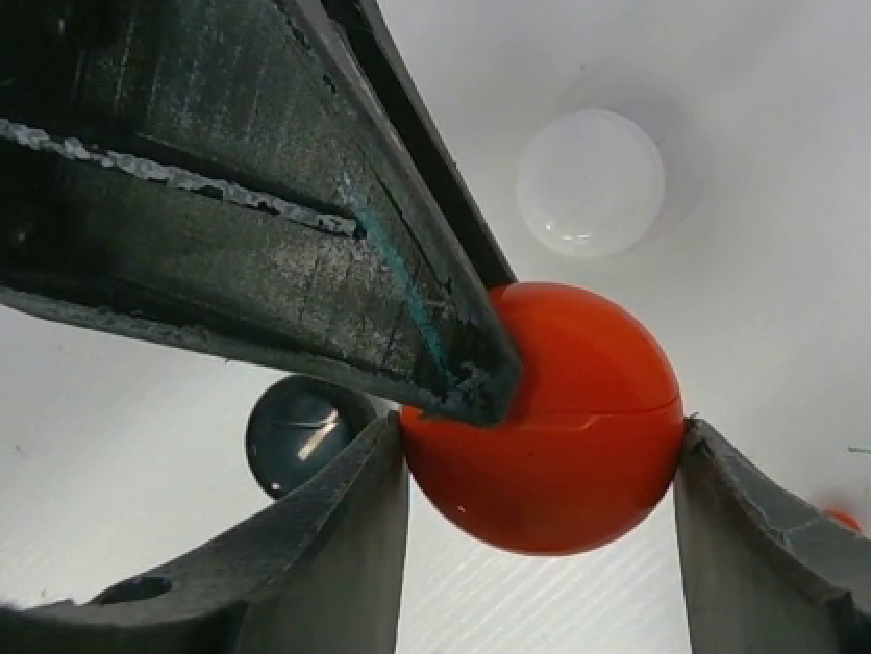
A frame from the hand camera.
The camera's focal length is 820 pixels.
- With col = 1 - int(2 * x / width), which index would the white disc at 590,173 get, column 0 or column 1?
- column 0
- Which is safer from a crop that removes the top part of the photo, the white disc at 590,173 or the red disc at 578,465?
- the red disc
- Would the NumPy slice img[:, :img.shape[1] // 2] include the red disc at 578,465?
- no
- Reading the image from its top edge downward, does the red disc at 578,465 come before the white disc at 590,173?
- no
